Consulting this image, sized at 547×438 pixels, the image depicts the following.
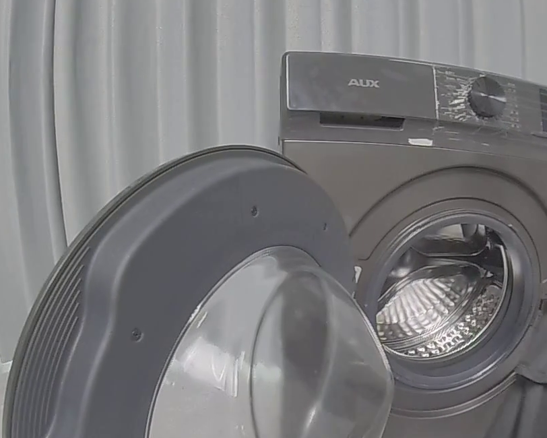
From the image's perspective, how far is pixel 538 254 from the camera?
20.95 inches

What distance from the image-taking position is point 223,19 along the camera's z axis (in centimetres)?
97.1

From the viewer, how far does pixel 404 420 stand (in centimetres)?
56.9

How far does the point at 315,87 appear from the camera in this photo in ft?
1.573

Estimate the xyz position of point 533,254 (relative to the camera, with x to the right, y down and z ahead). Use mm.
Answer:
(457, 46, 531)

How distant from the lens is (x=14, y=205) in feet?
3.183

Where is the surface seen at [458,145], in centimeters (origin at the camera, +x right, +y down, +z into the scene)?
(27.4, -11.6, 49.2)

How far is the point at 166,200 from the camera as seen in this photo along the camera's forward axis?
0.212 meters

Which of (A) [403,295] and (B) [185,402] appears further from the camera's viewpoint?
(A) [403,295]

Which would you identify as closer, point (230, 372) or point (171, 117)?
point (230, 372)

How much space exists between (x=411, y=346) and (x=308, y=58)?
64.9cm

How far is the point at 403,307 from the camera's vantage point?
0.853 metres

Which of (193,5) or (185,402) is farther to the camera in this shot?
(193,5)

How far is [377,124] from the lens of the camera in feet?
1.618

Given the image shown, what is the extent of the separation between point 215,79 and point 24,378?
990 mm

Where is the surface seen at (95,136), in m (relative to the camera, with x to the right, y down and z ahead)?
(-0.521, -0.258, 0.976)

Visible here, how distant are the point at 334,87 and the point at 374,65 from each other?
2.74 inches

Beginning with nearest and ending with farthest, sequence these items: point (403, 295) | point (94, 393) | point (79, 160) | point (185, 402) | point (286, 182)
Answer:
point (94, 393) → point (185, 402) → point (286, 182) → point (403, 295) → point (79, 160)

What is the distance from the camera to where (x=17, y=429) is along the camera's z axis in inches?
5.88

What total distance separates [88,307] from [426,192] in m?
0.487

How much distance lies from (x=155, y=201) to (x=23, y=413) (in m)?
0.150

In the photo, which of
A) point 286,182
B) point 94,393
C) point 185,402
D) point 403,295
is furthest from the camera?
point 403,295

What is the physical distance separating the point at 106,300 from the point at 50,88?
1044 mm
